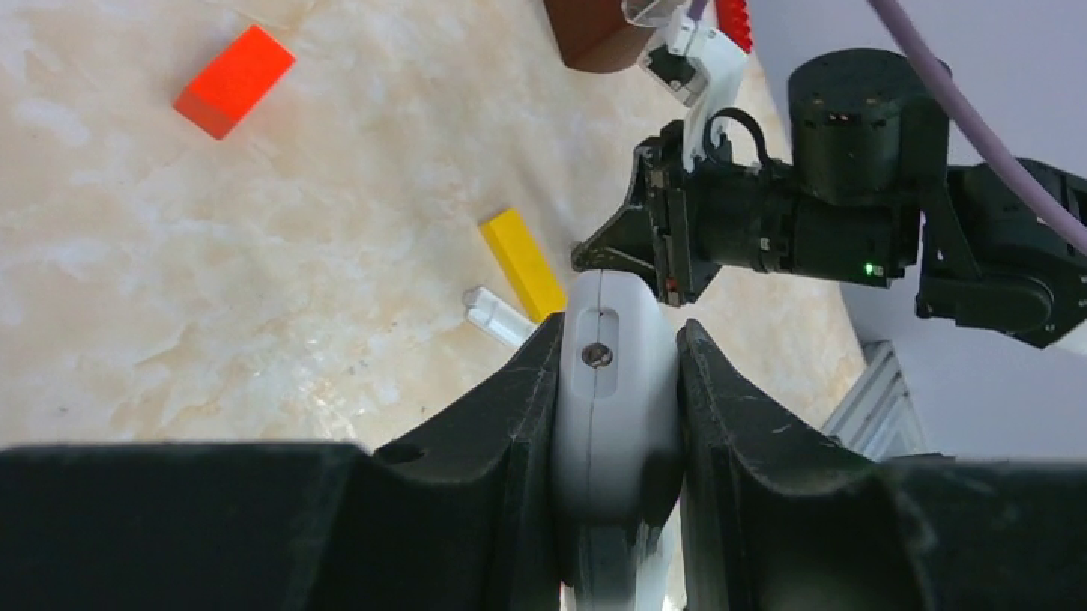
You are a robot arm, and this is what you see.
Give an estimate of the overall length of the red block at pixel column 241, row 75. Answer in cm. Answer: 5.5 centimetres end to end.
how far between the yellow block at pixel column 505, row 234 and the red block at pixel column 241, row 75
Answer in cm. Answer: Close to 17.0 centimetres.
